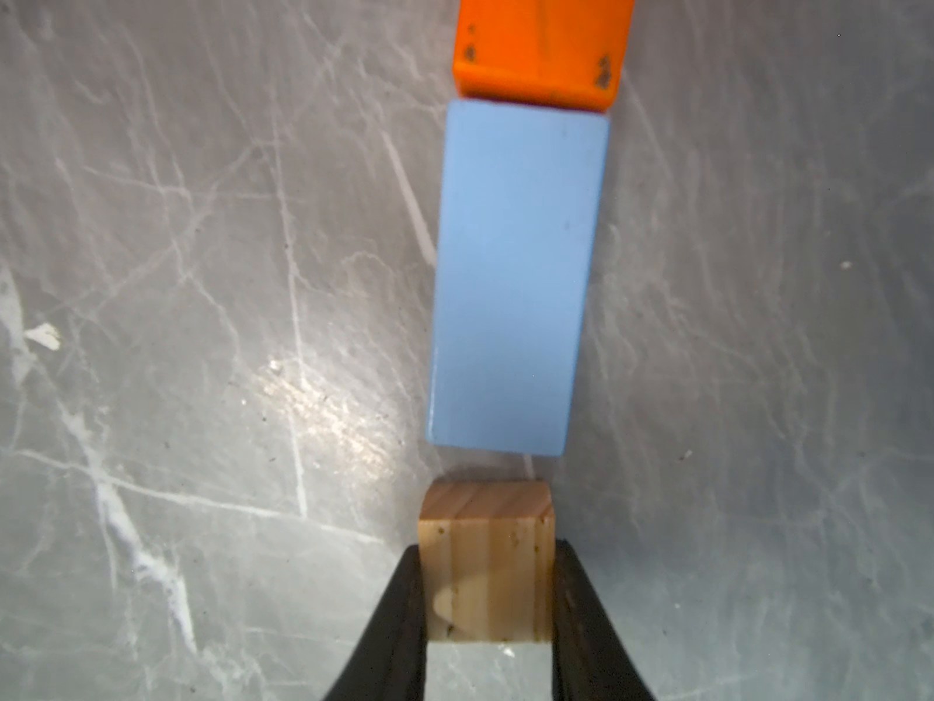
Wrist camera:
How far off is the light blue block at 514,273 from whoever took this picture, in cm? About 7.3 centimeters from the camera.
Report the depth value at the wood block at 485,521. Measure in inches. 3.3 inches from the camera.
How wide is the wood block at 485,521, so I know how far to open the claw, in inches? It measures about 1.1 inches.
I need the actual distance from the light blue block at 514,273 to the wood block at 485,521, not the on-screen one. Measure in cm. It comes to 5.0 centimeters.
